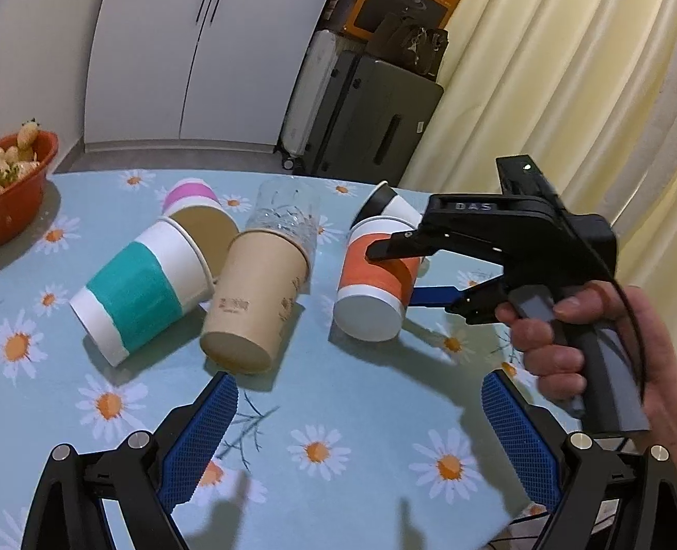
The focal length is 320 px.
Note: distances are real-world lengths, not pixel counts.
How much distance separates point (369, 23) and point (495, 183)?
805mm

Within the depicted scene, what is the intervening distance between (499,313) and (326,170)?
43.96 inches

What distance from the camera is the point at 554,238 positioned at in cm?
15.5

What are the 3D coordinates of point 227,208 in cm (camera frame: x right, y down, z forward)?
(-13.1, -7.8, 35.3)

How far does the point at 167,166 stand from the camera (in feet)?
3.874

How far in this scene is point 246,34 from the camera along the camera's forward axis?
1055 mm

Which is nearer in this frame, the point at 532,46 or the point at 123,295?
the point at 123,295

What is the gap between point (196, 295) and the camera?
7.94 inches

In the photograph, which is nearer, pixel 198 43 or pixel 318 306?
pixel 318 306

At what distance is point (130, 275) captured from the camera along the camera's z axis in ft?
0.550

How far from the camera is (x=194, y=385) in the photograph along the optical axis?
0.193 meters

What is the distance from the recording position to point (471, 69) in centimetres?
94.8

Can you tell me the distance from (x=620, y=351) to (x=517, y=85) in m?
1.057

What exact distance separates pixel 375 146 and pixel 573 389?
1169 mm

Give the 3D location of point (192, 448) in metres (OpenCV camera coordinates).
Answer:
(-0.043, 0.049, 0.076)

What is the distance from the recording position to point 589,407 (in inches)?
4.84

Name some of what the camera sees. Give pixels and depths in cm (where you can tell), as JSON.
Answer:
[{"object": "clear glass", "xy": [287, 215]}, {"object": "round table", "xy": [339, 406], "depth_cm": 21.8}, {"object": "orange bowl", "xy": [3, 199]}, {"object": "plain brown cup", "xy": [256, 297], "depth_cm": 19.6}, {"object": "teal-banded cup", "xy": [138, 293], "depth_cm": 16.7}, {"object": "pink-banded cup", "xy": [195, 199], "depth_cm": 22.6}]

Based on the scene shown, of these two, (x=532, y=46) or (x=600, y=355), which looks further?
(x=532, y=46)
